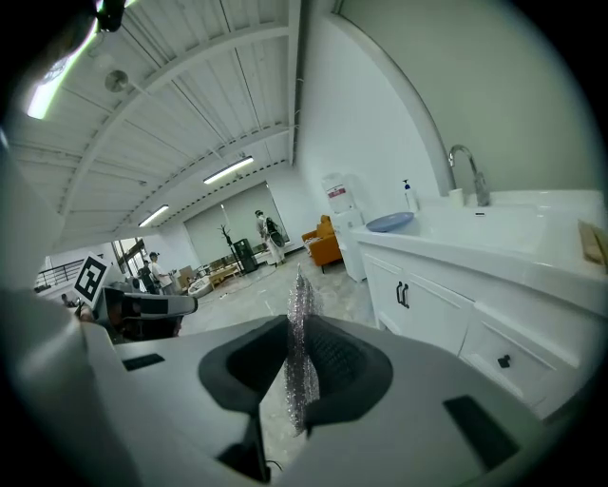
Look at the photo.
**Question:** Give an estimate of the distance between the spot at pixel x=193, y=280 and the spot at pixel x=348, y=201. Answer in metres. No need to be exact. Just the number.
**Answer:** 5.32

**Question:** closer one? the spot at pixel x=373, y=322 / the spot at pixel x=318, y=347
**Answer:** spot at pixel x=318, y=347

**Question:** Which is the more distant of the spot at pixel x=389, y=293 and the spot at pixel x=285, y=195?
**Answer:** spot at pixel x=285, y=195

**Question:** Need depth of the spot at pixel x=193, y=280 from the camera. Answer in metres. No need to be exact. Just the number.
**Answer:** 4.22

